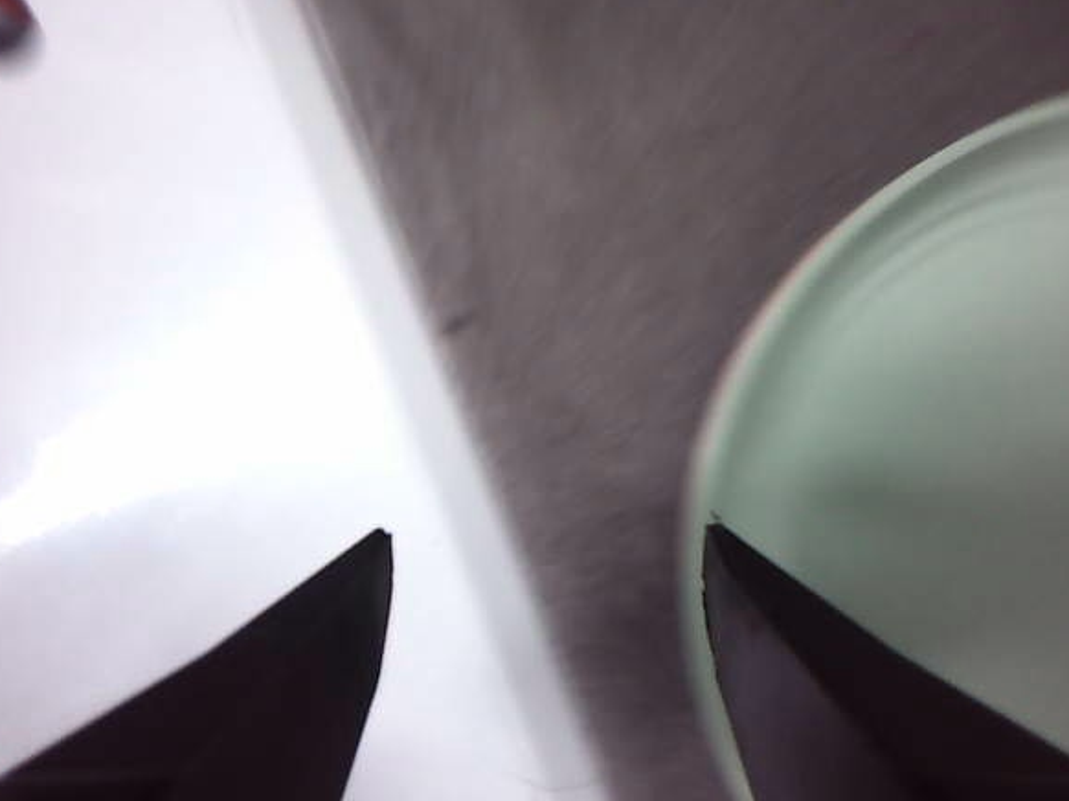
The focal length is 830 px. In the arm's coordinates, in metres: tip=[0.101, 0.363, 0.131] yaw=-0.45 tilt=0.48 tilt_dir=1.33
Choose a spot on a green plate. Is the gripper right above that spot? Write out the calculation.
Green plate: pixel (935, 471)
Where the gripper would land: (585, 505)
Offset right in the image ≈ 0.090 m
Offset up in the image ≈ 0.011 m
Image right, in the arm's axes = (cos(yaw), sin(yaw)) = (cos(-0.45), sin(-0.45)) = (0.900, -0.435)
Image up, in the arm's axes = (-sin(yaw), cos(yaw)) = (0.435, 0.900)
Move = offset right × image right + offset up × image up = 0.090 × (0.900, -0.435) + 0.011 × (0.435, 0.900) = (0.086, -0.029) m
Target = tip + move = (0.101, 0.363) + (0.086, -0.029) = (0.187, 0.334) m
Distance to move = √(0.086² + (-0.029)²) = 0.091 m
Lined up (within 0.02 m)? 0.091 ≥ 0.02, so no
